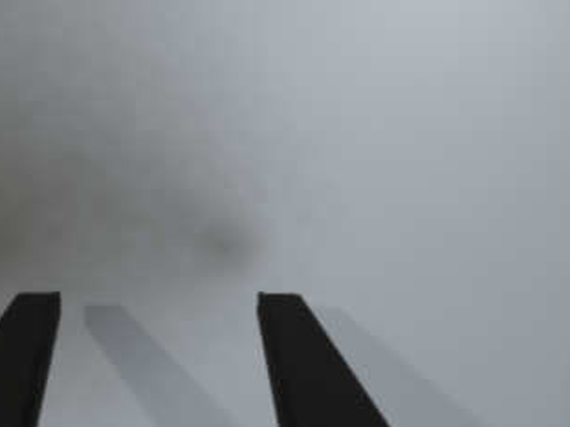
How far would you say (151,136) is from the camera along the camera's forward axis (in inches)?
4.65

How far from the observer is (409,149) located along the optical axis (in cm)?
12.8

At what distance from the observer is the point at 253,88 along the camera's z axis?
0.117 meters

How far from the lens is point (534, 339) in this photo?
0.154 meters

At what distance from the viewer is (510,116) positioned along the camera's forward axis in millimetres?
128

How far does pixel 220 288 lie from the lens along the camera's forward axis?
13.6 centimetres

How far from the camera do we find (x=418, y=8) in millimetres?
115

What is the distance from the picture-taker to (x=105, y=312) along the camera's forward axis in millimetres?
135
